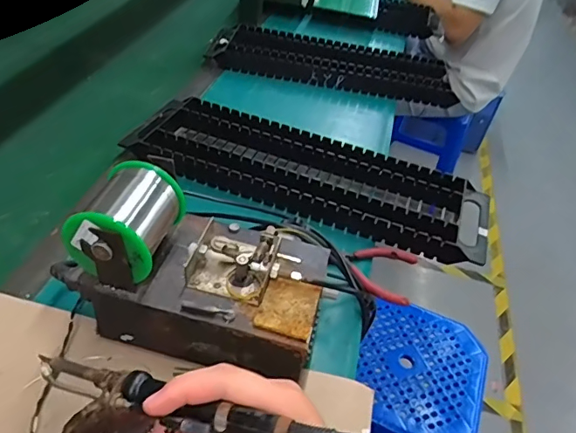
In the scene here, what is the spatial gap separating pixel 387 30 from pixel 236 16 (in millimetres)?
337

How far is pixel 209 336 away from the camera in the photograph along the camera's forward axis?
38.7cm

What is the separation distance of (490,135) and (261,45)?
5.804 feet

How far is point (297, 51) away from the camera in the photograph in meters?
0.871

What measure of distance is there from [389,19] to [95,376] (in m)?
1.010

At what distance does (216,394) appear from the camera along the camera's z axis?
290 millimetres

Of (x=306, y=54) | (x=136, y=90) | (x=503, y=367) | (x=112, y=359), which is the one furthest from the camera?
(x=503, y=367)

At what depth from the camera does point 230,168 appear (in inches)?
23.10

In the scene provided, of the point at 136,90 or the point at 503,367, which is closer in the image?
the point at 136,90

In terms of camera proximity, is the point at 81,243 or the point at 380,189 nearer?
the point at 81,243

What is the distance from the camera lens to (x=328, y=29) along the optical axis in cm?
107.6

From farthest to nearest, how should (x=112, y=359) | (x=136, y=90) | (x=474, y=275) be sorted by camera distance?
(x=474, y=275)
(x=136, y=90)
(x=112, y=359)

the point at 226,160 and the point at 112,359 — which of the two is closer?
the point at 112,359

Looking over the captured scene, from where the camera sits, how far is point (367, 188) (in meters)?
0.650

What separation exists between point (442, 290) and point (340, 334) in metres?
1.055

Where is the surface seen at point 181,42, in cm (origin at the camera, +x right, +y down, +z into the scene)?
(-20.1, -33.0, 92.7)

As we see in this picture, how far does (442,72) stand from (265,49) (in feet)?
1.052

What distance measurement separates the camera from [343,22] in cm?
110.2

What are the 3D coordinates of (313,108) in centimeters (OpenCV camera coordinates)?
(4.2, -17.6, 80.1)

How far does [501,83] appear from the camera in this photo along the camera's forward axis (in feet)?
4.809

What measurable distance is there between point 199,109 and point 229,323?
38.7 centimetres

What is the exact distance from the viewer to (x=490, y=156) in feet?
7.835

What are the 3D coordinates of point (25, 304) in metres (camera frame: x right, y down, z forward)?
(-0.237, 0.079, 0.443)
